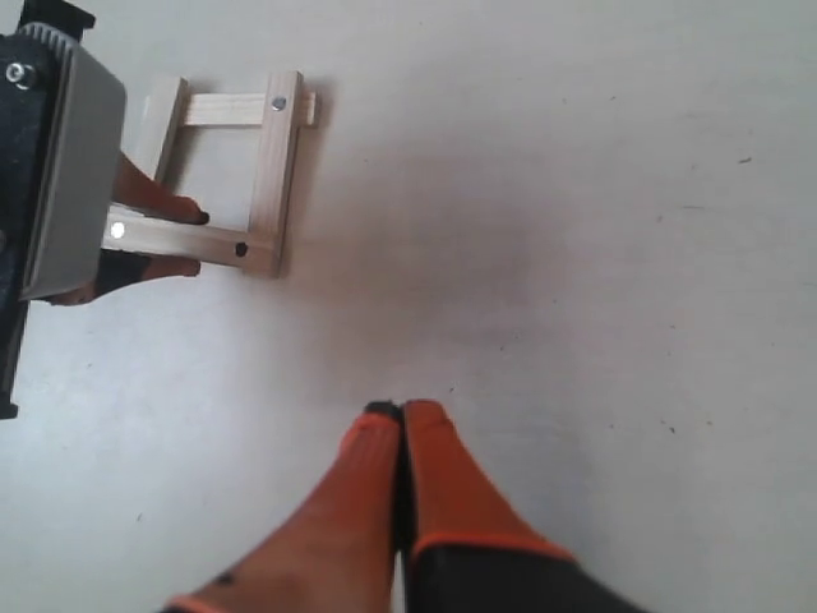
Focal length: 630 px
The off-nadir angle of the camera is 20 deg.
